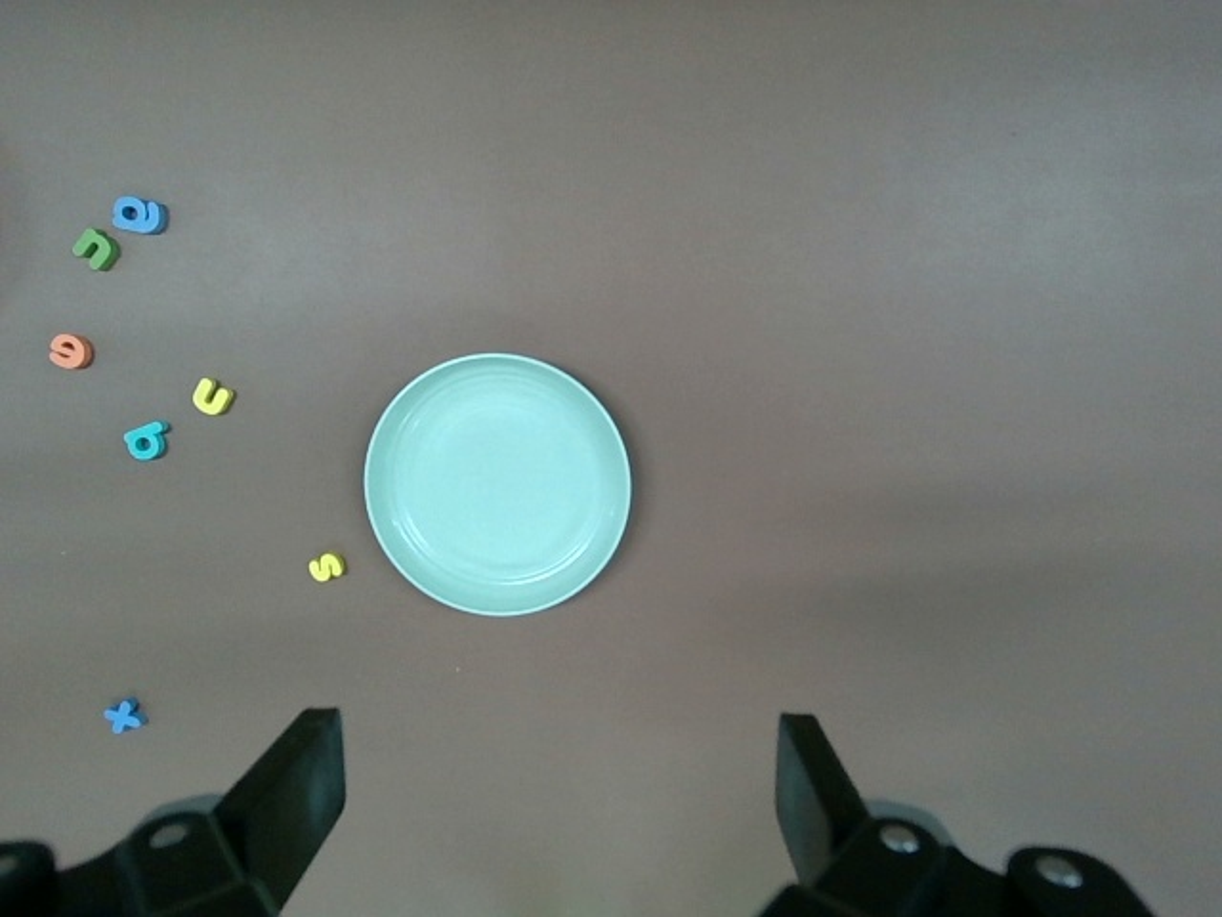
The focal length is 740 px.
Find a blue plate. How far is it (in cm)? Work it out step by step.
Pixel: (499, 478)
Edges: (365, 484), (631, 484)
Span in the image = 631 - 365 = 266 px
Actual span ≈ 19.8 cm
Depth = focal length * actual span / span in the image = 740 * 19.8 / 266 = 55.1 cm
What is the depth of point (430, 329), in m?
0.555
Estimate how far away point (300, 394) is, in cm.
56.4
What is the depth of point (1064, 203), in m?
0.536
